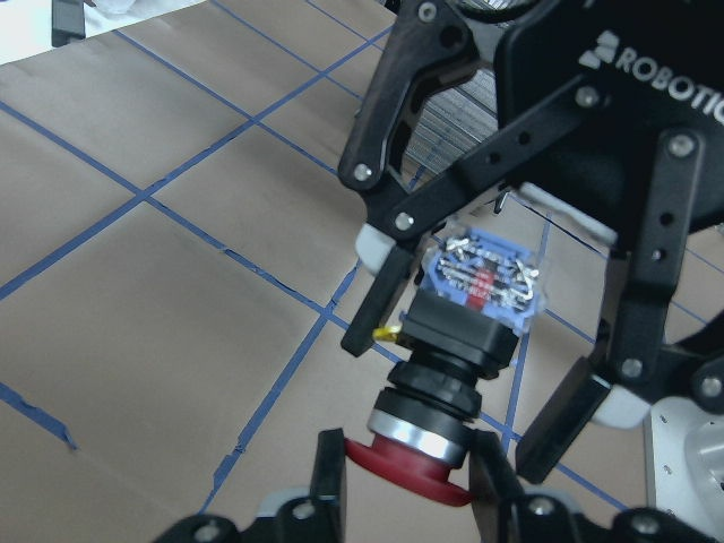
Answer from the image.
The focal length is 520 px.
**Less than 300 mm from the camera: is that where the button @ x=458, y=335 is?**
Yes.

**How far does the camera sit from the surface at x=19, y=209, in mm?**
Roughly 494 mm.

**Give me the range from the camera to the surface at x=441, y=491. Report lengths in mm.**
It's about 137 mm away.

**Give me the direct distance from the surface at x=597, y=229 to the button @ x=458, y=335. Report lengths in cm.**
Roughly 4.7 cm.

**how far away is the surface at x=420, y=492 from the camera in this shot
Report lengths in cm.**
Estimated at 13.7 cm.

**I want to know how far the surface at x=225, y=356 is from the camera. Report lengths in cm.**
That's 49.1 cm.

